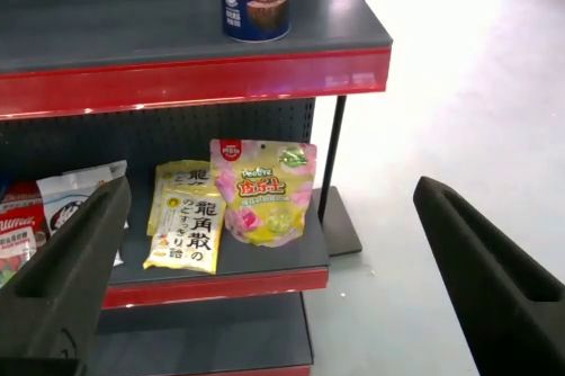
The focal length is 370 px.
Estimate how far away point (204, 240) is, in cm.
68.9
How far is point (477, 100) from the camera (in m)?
1.77
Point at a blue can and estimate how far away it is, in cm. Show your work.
Pixel: (257, 18)
Edge pixels: (223, 20), (289, 20)
Apparent size = 289 − 223 = 66 px
Physical size ≈ 6.1 cm
Distance from the camera = focal length × physical size / apparent size = 370 × 6.1 / 66 = 34.2 cm
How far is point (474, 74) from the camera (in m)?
1.88
